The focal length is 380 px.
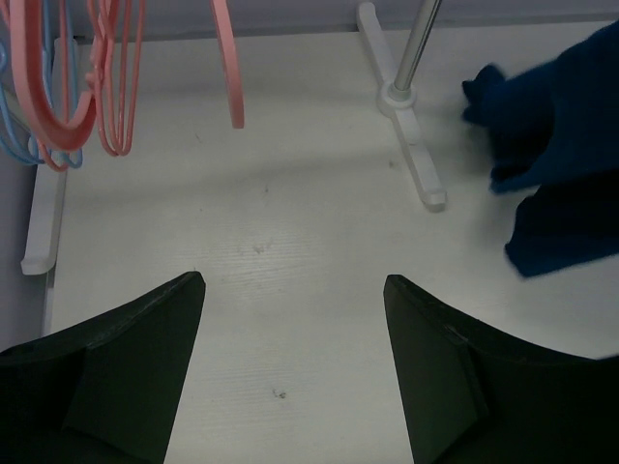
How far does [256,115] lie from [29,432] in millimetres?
571

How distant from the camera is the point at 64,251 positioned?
507mm

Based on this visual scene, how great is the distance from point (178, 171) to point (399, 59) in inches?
16.02

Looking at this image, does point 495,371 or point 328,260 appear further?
point 328,260

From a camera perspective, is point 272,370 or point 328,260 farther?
point 328,260

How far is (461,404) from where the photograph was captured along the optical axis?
0.077 metres

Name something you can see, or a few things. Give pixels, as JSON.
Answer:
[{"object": "t-shirt", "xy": [560, 146]}]

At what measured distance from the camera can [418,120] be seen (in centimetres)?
59.3

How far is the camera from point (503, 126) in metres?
0.516

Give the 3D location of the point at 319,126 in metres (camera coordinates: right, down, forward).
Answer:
(0.021, -0.173, 0.583)

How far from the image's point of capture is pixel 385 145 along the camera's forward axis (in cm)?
57.7

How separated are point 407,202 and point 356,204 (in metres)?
0.075

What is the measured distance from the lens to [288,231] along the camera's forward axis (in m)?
0.529

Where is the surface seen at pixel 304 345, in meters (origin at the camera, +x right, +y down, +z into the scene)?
(-0.002, 0.137, 0.483)

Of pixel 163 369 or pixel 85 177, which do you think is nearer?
pixel 163 369

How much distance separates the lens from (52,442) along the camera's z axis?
6.6 centimetres

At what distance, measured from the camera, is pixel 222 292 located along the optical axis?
0.499m

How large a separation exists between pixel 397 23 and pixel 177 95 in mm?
400
